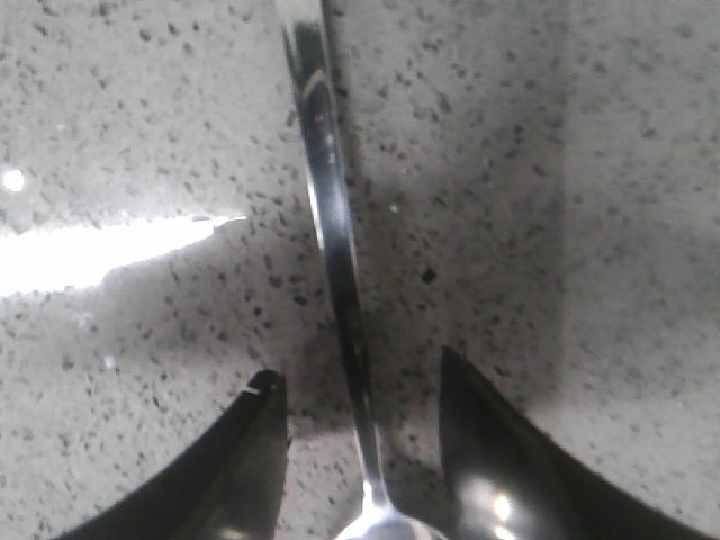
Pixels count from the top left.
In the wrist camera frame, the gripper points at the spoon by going down.
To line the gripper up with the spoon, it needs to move 3 mm right.
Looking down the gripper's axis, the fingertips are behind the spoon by 9 mm.
